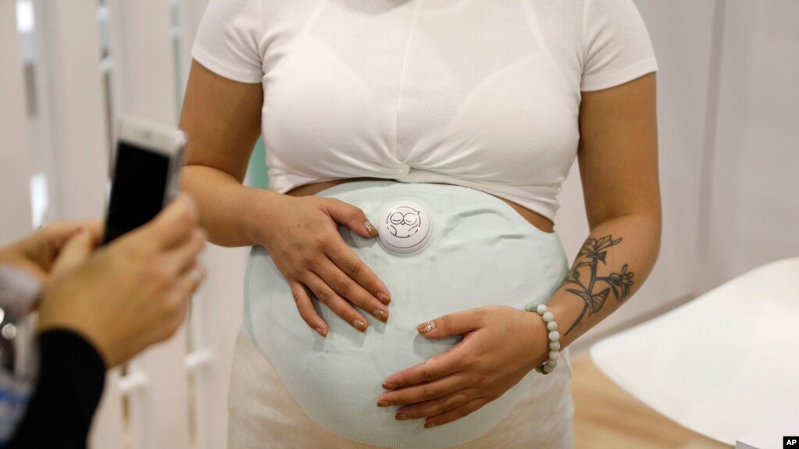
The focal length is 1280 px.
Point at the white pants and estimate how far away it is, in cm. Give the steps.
Pixel: (300, 432)
Edge pixels: (228, 405), (570, 422)
Apparent span = √((570 - 228)² + (422 - 405)²) = 342 px
Real span ≈ 36.7 cm
Distance from the camera = focal length × real span / apparent span = 1280 × 36.7 / 342 = 137.4 cm
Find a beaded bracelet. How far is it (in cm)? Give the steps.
Pixel: (551, 335)
Edge pixels: (542, 304), (551, 372)
Apparent span = √((551 - 542)² + (372 - 304)²) = 69 px
Real span ≈ 7.0 cm
Distance from the camera = focal length × real span / apparent span = 1280 × 7.0 / 69 = 129.9 cm
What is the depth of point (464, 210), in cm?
133.9
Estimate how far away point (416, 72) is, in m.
1.346
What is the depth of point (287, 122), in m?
1.338
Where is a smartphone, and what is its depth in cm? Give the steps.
Pixel: (142, 174)
Edge pixels: (105, 243), (158, 123)
Apparent span = √((158 - 105)² + (243 - 123)²) = 131 px
Real span ≈ 10.4 cm
Distance from the camera = focal length × real span / apparent span = 1280 × 10.4 / 131 = 101.6 cm
